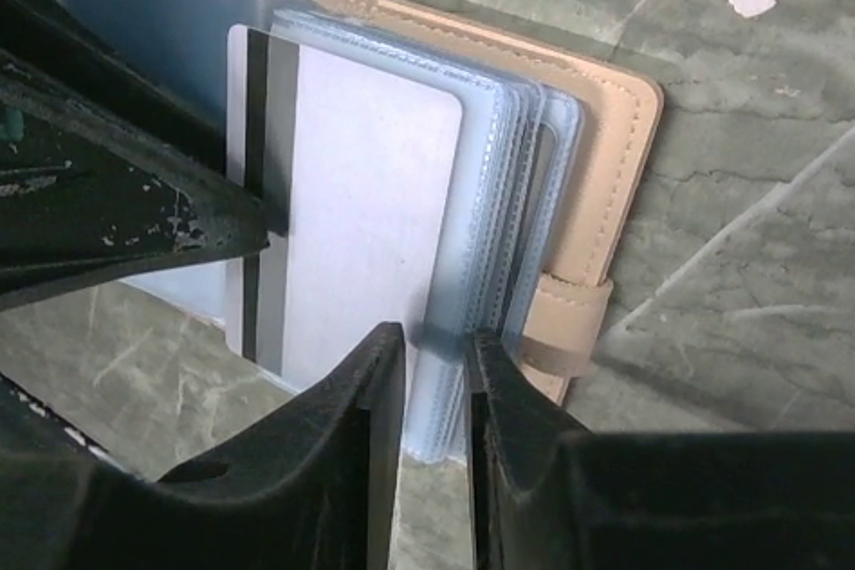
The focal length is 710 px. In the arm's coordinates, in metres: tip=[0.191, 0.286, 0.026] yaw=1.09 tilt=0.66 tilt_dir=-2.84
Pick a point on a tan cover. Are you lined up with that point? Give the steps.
Tan cover: pixel (621, 103)
Going straight down, the gripper lands at: (446, 332)
Gap right in the image ≈ 0.028 m
Gap up in the image ≈ 0.050 m
Image right, in the arm's axes = (cos(yaw), sin(yaw)) = (cos(1.09), sin(1.09)) = (0.462, 0.887)
Image up, in the arm's axes = (-sin(yaw), cos(yaw)) = (-0.887, 0.462)
Move = gap right × image right + gap up × image up = 0.028 × (0.462, 0.887) + 0.050 × (-0.887, 0.462) = (-0.031, 0.048) m
New position = tip + move = (0.191, 0.286) + (-0.031, 0.048) = (0.160, 0.334) m
Length of the move = √((-0.031)² + 0.048²) = 0.057 m
Lined up (within 0.02 m)? 0.057 ≥ 0.02, so no
